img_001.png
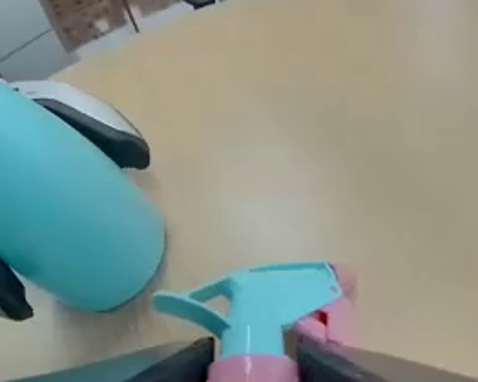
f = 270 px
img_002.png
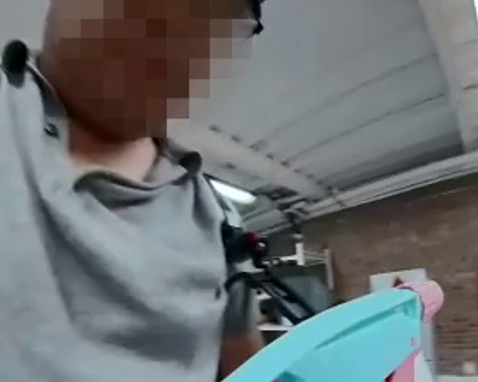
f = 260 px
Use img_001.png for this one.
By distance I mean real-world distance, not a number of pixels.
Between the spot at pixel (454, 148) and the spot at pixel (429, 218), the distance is 8.0 centimeters.
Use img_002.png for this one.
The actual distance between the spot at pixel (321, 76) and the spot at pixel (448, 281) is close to 238.2 centimeters.
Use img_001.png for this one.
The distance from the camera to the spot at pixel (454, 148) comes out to 19.2 centimeters.
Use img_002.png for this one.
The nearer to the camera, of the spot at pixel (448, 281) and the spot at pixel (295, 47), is the spot at pixel (295, 47).
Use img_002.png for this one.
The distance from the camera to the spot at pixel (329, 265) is 323.9 centimeters.
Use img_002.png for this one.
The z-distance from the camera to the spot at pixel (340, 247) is 324.1 centimeters.
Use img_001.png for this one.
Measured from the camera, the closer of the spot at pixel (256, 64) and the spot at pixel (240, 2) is the spot at pixel (256, 64).
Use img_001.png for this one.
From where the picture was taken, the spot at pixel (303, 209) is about 19.2 centimeters away.
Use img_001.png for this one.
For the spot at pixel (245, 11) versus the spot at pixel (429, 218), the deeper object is the spot at pixel (245, 11).
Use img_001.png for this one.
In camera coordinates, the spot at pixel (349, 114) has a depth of 24.2 centimeters.
